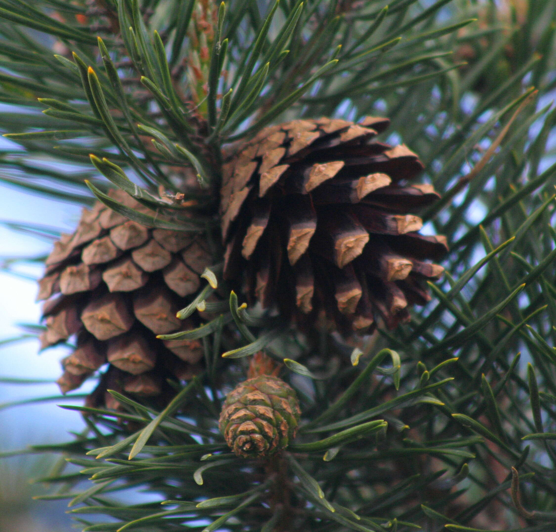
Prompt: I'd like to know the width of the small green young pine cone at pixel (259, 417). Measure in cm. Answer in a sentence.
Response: It's about 2 cm across.

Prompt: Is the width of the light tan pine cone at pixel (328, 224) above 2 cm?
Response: yep

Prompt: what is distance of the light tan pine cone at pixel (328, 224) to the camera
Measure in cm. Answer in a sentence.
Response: That's 17 cm.

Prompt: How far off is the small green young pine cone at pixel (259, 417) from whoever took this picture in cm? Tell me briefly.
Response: Maybe 16 cm.

